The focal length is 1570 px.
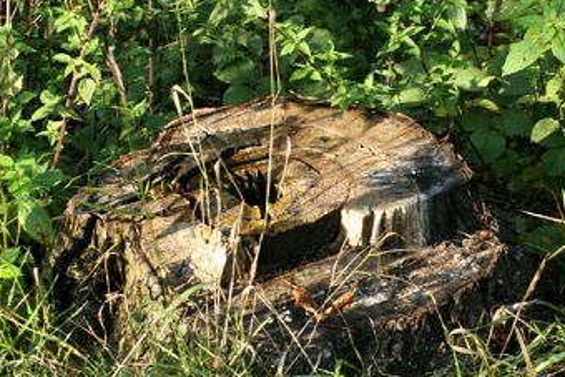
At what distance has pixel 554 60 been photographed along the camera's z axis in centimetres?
438

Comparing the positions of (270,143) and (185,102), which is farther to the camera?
(185,102)

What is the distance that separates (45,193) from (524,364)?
1329 mm

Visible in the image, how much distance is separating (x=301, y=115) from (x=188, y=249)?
0.69 metres

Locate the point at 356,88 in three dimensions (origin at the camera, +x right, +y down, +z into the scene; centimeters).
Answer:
(20, -27, 424)

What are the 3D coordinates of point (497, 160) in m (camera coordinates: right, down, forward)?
(0.64, -0.08, 4.64)

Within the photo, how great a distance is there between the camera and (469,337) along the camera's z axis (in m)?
3.56

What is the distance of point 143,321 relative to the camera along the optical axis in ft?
11.7

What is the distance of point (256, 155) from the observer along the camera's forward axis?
13.1ft

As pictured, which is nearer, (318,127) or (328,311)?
(328,311)

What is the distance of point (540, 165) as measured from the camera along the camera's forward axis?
4522 mm

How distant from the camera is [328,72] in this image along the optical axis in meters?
4.22

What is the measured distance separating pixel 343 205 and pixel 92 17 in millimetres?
1253

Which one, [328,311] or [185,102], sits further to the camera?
[185,102]

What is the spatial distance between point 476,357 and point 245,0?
145 centimetres

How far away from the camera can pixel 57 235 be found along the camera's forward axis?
3.87m

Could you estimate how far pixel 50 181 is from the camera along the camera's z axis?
144 inches

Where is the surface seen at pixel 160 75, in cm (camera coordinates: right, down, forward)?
(-37, -34, 475)

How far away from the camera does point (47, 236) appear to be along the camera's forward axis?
12.3 feet

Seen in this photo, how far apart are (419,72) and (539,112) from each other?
38cm

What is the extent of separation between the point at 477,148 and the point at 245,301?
1.18 meters
